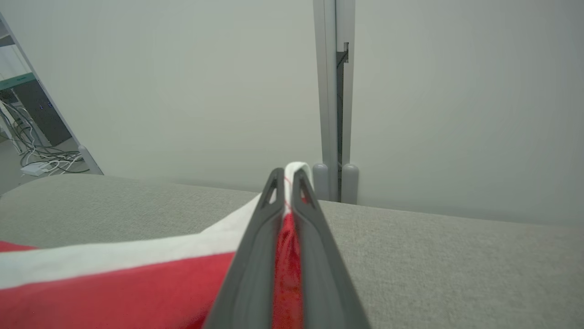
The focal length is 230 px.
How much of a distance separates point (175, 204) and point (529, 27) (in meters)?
0.552

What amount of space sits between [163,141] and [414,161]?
68.8 cm

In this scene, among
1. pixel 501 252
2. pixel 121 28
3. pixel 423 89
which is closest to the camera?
pixel 501 252

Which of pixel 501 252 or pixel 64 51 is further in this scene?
pixel 64 51

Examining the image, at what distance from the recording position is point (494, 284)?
6.28 inches

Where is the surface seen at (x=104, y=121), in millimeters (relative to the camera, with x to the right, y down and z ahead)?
(-619, -136, 726)

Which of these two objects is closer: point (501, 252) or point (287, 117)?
point (501, 252)

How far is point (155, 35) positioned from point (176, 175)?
1.417ft

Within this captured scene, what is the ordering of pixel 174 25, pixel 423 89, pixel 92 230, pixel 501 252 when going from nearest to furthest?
pixel 501 252 → pixel 92 230 → pixel 423 89 → pixel 174 25

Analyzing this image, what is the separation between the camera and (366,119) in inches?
17.61

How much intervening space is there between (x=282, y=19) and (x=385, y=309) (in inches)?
17.20

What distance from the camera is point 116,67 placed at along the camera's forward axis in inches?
22.74

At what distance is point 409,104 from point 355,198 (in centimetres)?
24.9

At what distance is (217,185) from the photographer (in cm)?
70.6

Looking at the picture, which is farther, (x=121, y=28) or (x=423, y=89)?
(x=121, y=28)

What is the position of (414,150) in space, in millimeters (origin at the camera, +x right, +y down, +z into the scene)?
(254, -24, 449)

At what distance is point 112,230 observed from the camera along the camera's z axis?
0.830ft

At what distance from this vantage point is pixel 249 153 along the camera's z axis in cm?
58.7

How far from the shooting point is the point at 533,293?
0.150m

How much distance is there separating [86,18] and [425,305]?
841 millimetres

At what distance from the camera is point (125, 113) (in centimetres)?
66.5

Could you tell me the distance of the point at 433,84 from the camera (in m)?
0.375

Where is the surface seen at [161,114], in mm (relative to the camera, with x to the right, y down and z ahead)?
(-360, -134, 617)
